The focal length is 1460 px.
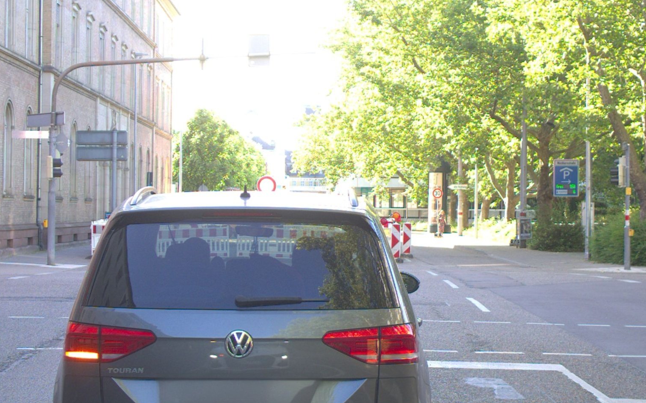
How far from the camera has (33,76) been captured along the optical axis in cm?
4440

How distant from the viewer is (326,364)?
608 cm

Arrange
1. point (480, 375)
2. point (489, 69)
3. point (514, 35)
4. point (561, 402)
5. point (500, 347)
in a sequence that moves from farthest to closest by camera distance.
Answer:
point (489, 69) > point (514, 35) > point (500, 347) > point (480, 375) > point (561, 402)

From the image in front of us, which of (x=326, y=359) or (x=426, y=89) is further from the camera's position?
(x=426, y=89)

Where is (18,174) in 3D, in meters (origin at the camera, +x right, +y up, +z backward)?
(-8.94, 0.78, -42.67)

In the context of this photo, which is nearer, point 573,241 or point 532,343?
point 532,343

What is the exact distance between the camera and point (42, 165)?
4671 cm

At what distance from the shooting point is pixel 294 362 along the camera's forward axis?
6067 mm

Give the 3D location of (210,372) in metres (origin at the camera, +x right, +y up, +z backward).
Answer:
(-0.47, -0.70, -6.04)

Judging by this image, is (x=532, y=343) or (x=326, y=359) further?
(x=532, y=343)

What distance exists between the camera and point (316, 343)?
6087 mm

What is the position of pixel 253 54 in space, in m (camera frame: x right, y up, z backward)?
(-1.85, 3.89, -38.74)

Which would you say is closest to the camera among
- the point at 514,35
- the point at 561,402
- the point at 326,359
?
the point at 326,359

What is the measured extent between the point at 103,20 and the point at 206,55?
1876 cm

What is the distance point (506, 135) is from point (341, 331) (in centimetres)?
6697

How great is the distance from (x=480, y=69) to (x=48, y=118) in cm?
2209

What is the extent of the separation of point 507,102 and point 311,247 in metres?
54.3

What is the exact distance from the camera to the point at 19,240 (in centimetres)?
4230

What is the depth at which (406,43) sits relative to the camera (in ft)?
208

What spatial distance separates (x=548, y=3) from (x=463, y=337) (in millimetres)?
30830

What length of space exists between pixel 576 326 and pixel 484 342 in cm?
315

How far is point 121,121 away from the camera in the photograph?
2387 inches

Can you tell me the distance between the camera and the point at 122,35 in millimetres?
61325
